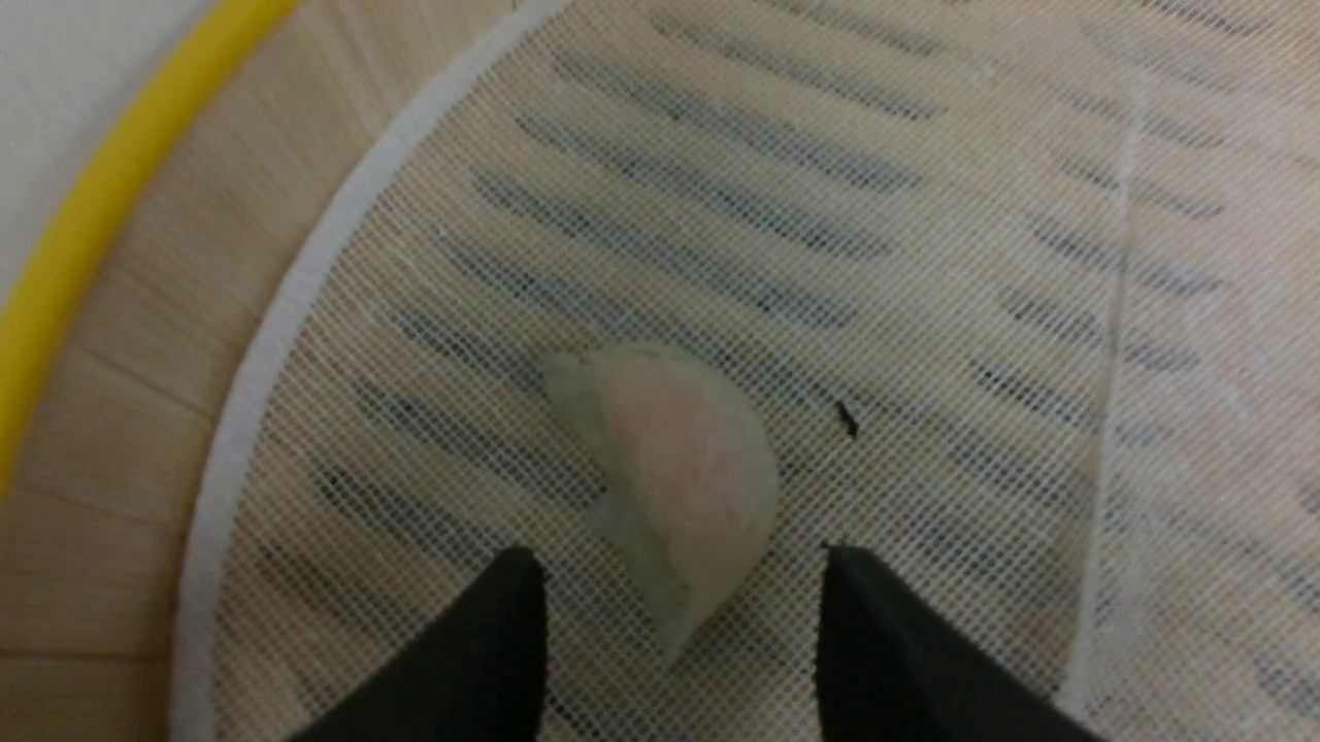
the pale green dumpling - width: 1.1 inches
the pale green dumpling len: 1.6 inches
